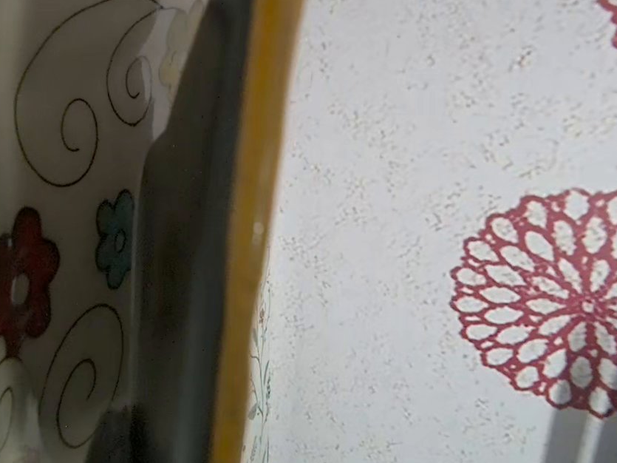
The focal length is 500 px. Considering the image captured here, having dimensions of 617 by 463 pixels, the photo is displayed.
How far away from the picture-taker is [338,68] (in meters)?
0.498

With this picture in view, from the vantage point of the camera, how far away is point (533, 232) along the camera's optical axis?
1.729ft

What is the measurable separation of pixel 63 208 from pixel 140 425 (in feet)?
0.301

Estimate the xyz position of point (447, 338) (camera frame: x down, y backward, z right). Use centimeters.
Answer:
(9.7, -59.0, 12.9)

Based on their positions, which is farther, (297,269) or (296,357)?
(296,357)

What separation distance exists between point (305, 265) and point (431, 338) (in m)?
0.141

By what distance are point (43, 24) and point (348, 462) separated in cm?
65.7

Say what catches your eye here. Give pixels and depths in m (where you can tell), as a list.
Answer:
- wall (451, 21): 0.465 m
- dark plate (176, 328)

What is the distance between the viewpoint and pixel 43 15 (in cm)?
11.7

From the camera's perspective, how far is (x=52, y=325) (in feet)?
0.485

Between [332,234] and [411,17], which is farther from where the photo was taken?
[332,234]

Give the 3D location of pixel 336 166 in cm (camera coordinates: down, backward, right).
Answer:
(-6.4, -53.9, 2.3)

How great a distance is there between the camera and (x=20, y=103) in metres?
0.116

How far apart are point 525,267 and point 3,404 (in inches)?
19.54

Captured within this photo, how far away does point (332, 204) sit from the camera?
21.93 inches

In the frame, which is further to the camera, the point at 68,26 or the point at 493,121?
the point at 493,121

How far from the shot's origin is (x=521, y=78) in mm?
475

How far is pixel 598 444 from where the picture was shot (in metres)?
0.595
